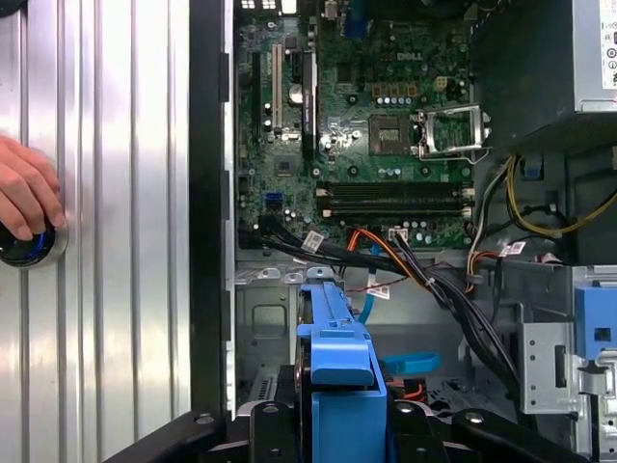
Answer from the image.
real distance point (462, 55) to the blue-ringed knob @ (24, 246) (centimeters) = 48.7
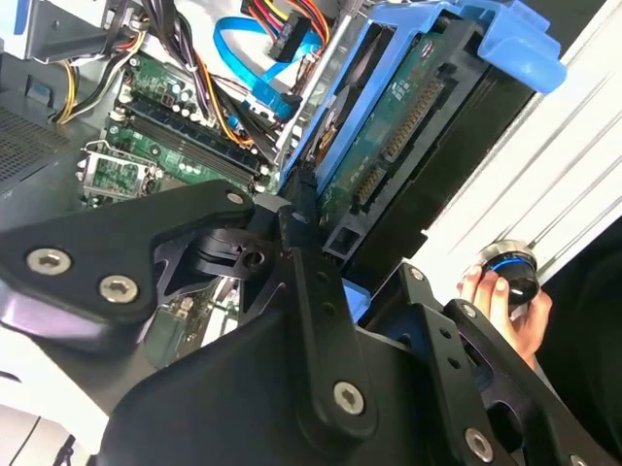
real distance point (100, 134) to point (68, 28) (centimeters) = 16.6
